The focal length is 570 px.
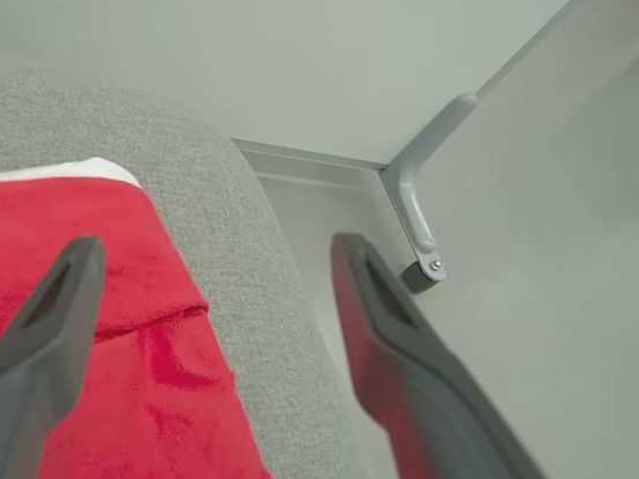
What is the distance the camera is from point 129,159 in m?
0.257

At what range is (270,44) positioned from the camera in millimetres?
568

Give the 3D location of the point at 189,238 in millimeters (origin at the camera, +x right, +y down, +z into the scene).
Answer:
(-58, 0, 255)

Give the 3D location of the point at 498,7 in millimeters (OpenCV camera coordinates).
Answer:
(179, -237, 617)

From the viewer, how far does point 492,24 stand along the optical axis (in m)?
0.645

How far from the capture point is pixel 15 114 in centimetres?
23.1

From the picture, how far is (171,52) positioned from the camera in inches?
20.72

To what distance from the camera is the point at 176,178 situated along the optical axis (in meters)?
0.270

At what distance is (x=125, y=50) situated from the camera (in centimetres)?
50.3

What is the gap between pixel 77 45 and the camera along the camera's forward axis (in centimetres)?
47.8

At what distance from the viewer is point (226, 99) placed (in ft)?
2.011
